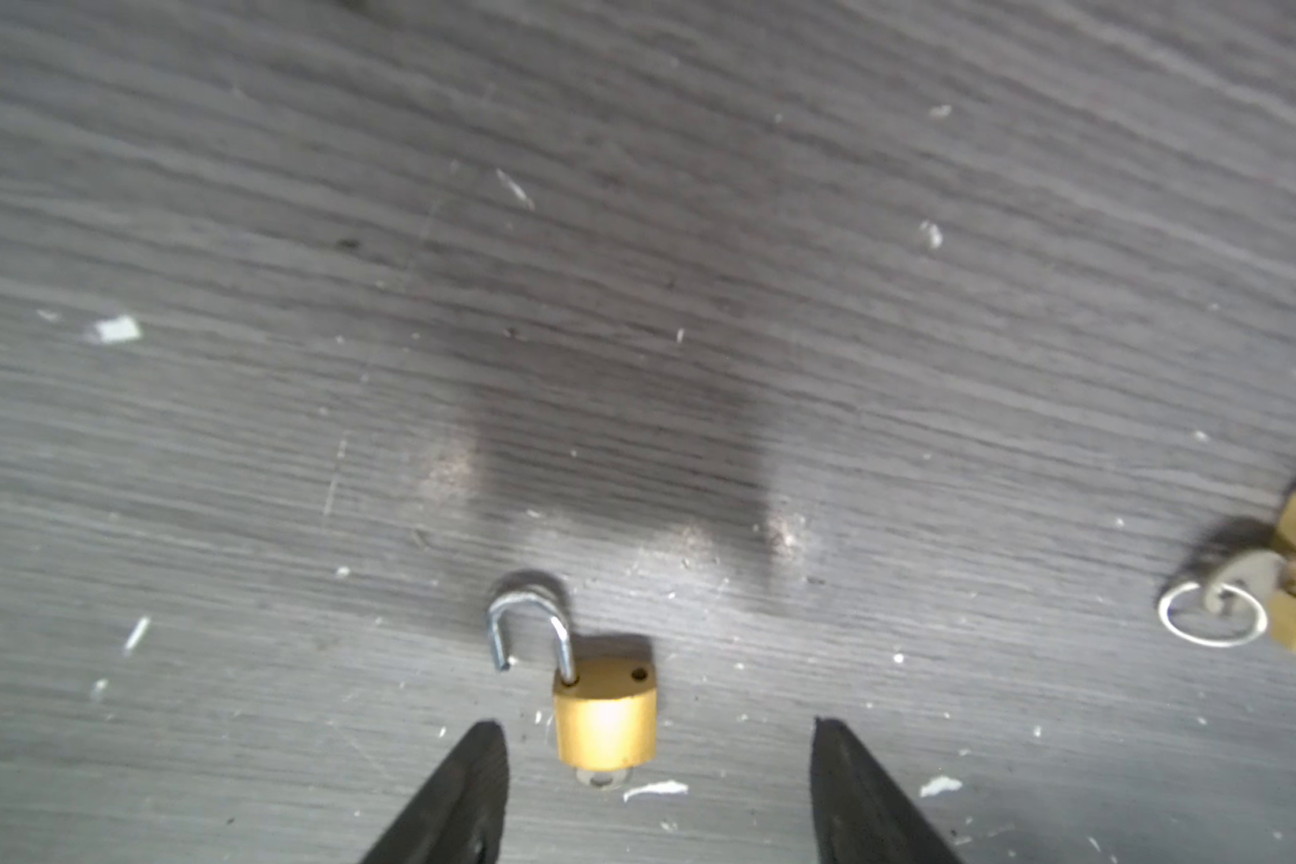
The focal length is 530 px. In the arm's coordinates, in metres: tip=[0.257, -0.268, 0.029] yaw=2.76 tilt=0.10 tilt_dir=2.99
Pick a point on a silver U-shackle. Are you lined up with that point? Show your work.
Silver U-shackle: pixel (525, 593)
Spot straight below the gripper: (642, 698)
Error right in the picture ~ -0.021 m
Error up in the picture ~ 0.021 m
Picture right, in the arm's axes = (cos(yaw), sin(yaw)) = (cos(2.76), sin(2.76)) = (-0.928, 0.372)
Picture up, in the arm's axes = (-sin(yaw), cos(yaw)) = (-0.372, -0.928)
Move = error right * picture right + error up * picture up = -0.021 * (-0.928, 0.372) + 0.021 * (-0.372, -0.928) = (0.012, -0.027) m
Target = tip + move = (0.257, -0.268) + (0.012, -0.027) = (0.269, -0.295) m
Distance to move = sqrt(0.012**2 + (-0.027)**2) = 0.030 m
Lined up (within 0.02 m)? 0.030 >= 0.02, so no
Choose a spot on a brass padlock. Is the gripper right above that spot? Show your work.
Brass padlock: pixel (604, 688)
Spot straight below the gripper: (642, 698)
Error right in the picture ~ -0.007 m
Error up in the picture ~ 0.002 m
Picture right, in the arm's axes = (cos(yaw), sin(yaw)) = (cos(2.76), sin(2.76)) = (-0.928, 0.372)
Picture up, in the arm's axes = (-sin(yaw), cos(yaw)) = (-0.372, -0.928)
Move = error right * picture right + error up * picture up = -0.007 * (-0.928, 0.372) + 0.002 * (-0.372, -0.928) = (0.006, -0.004) m
Target = tip + move = (0.257, -0.268) + (0.006, -0.004) = (0.263, -0.272) m
Distance to move = sqrt(0.006**2 + (-0.004)**2) = 0.007 m
Lined up (within 0.02 m)? 0.007 < 0.02, so yes
